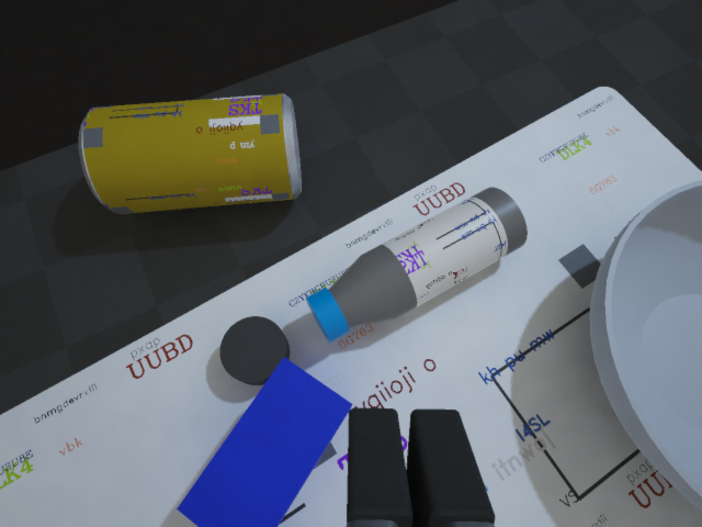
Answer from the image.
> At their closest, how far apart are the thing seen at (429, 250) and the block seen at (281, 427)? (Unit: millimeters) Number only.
22
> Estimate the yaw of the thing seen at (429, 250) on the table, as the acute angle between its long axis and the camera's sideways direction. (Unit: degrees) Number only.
30
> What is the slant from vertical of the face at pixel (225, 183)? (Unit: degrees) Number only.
21
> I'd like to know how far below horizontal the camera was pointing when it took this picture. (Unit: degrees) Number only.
69
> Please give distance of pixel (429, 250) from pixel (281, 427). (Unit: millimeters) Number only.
121
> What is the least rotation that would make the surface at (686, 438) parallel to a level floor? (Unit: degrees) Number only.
25
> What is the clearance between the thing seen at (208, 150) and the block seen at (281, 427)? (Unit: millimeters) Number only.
104
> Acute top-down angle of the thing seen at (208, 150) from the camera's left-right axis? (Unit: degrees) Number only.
6
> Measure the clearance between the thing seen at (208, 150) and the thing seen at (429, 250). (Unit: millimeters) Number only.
57
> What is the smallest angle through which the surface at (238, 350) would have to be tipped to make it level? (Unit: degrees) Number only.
0
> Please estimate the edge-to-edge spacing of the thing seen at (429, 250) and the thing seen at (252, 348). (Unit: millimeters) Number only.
21
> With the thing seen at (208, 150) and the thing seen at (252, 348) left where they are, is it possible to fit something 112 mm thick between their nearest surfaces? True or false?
False.
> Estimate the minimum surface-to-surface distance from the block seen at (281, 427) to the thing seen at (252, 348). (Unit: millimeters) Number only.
5
